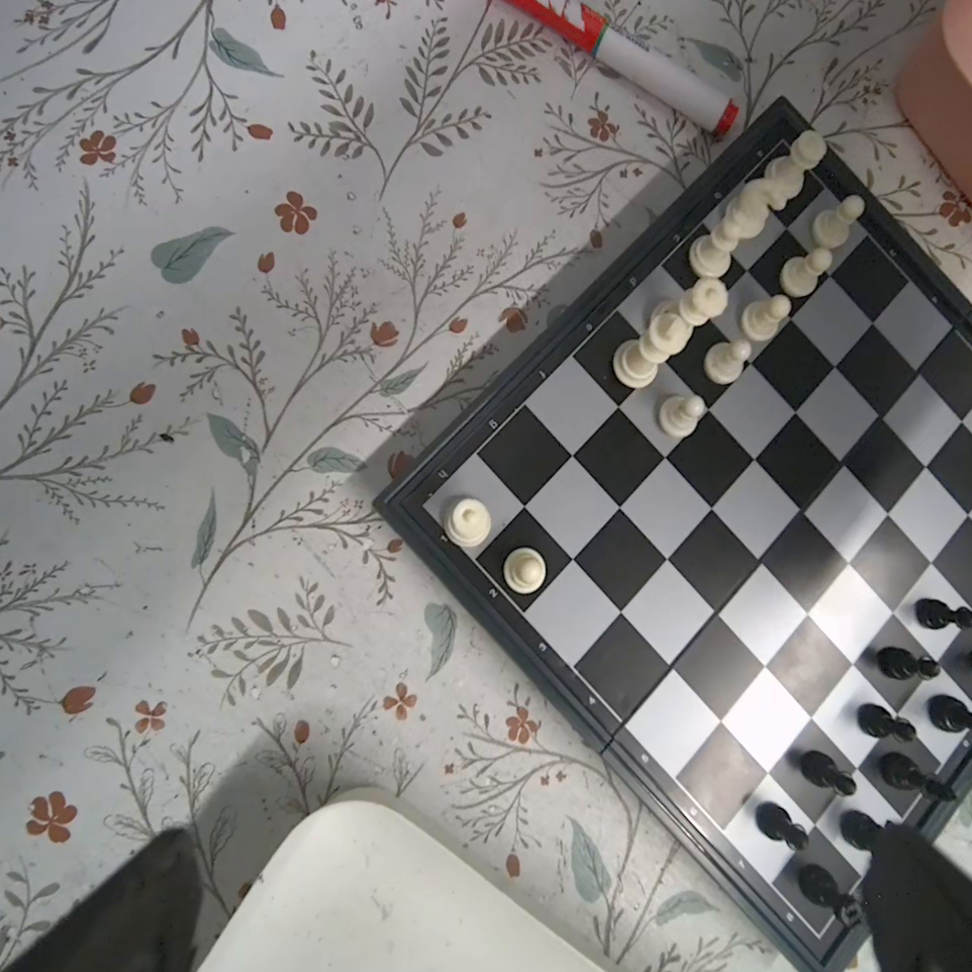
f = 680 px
For the black chessman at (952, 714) to line up with the gripper, a person would need to move it in this view to the left.
Measured against the black chessman, the board at (744, 550) falls to the left in the image.
Along the image's vertical axis, the black chessman is displaced from the board at (744, 550) in this direction: down.
